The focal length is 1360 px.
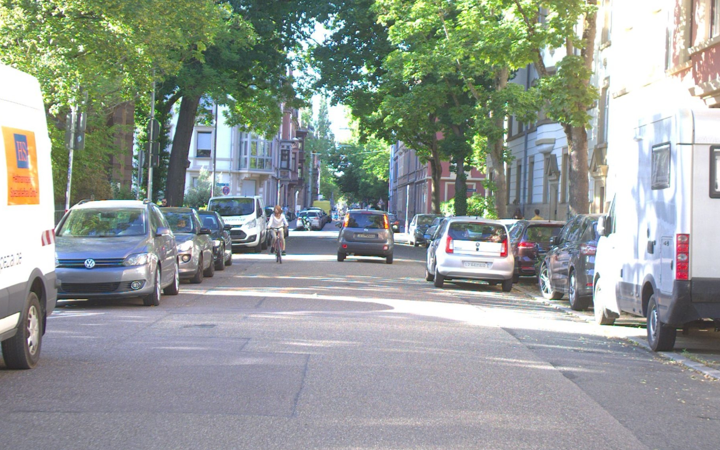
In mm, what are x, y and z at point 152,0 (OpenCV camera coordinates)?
(-3549, -3811, 23340)

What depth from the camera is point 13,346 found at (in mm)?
11838

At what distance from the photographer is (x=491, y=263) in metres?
27.8

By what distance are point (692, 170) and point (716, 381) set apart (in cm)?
248

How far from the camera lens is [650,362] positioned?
15.1 metres

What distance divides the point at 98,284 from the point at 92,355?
241 inches

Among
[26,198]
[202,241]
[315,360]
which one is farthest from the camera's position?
[202,241]

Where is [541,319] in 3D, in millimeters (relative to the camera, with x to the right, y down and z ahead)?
(2735, 1418, 20512)

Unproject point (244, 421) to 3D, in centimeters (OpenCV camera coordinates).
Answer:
(-80, 135, 943)

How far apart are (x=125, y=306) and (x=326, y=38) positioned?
43.6 metres

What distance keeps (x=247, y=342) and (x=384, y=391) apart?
3.82 m

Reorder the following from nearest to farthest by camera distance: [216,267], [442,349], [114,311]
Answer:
[442,349] < [114,311] < [216,267]

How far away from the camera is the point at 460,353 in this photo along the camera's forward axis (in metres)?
14.5

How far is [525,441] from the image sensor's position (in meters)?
9.31

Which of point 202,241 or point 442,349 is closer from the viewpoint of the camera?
point 442,349

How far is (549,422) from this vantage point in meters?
10.2

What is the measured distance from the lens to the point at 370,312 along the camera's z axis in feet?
64.5

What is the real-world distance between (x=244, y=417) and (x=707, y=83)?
2102 cm

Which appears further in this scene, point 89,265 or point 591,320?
point 591,320

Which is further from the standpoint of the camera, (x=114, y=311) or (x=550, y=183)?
(x=550, y=183)

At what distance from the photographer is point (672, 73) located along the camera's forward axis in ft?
111

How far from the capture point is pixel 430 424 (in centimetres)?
969

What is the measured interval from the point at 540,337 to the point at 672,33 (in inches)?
766
